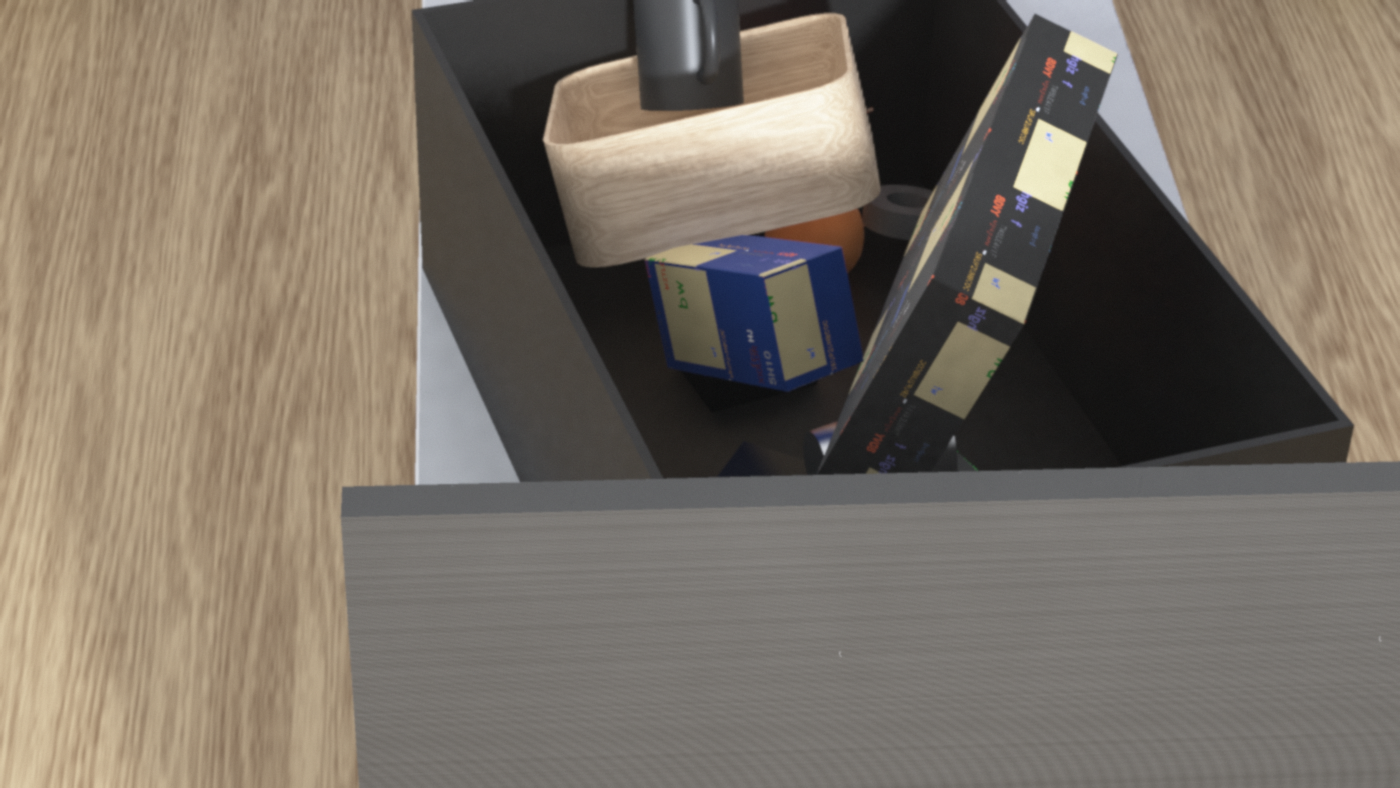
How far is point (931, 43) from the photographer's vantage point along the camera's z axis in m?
2.154

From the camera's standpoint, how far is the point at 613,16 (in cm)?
204.5

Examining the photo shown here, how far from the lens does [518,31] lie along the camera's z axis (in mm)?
2026

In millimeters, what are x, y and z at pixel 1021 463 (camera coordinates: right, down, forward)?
(218, 47, 1967)

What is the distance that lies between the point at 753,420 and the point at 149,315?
1.380 metres

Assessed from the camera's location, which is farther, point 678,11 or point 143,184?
point 143,184

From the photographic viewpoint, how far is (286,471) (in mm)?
3007

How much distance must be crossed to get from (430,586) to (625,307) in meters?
0.861

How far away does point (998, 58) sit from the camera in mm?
2040

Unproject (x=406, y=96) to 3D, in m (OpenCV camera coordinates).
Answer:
(-0.362, -0.367, 3.574)

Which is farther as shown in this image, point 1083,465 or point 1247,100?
point 1247,100

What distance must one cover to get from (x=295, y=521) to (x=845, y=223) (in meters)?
1.041

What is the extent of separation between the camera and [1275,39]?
373.2cm

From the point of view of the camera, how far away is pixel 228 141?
3.486m

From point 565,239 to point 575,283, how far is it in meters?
0.049

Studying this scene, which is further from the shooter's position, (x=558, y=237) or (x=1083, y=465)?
(x=558, y=237)

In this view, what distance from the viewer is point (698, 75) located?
196.7cm
